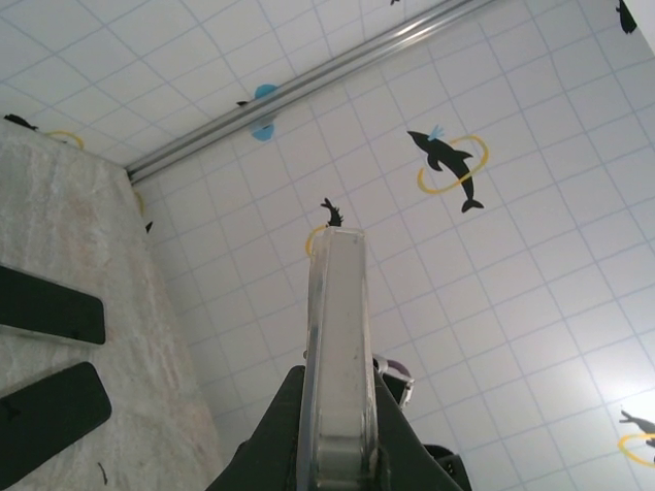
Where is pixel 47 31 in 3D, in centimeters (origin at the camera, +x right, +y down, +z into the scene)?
(-32.7, -25.0, 46.9)

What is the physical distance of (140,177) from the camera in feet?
2.657

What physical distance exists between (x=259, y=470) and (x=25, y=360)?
1.587ft

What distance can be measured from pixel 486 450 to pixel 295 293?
42.9 centimetres

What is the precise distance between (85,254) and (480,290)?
2.066 feet

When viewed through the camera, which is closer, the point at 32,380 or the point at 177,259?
the point at 32,380

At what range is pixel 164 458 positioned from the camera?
0.544m

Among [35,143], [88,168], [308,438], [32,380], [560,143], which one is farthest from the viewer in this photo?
[560,143]

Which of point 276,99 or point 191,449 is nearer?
point 191,449

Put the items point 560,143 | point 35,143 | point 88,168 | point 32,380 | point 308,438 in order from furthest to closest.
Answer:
point 560,143 → point 88,168 → point 35,143 → point 32,380 → point 308,438

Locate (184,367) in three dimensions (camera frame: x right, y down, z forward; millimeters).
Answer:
(-242, 206, 678)

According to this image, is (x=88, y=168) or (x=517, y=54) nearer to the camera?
(x=88, y=168)

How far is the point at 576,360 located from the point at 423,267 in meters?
0.295

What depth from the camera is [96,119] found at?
2.105 feet

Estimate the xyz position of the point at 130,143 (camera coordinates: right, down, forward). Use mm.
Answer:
(-363, -187, 742)

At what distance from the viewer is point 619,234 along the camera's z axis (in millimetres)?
674

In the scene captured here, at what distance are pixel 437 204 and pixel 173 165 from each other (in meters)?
0.524

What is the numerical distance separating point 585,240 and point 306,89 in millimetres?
562

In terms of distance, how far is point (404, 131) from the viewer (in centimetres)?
74.7

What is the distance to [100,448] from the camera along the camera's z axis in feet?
1.501

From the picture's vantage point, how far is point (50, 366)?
0.441 meters

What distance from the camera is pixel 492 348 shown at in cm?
69.6

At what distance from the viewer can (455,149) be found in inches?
28.70
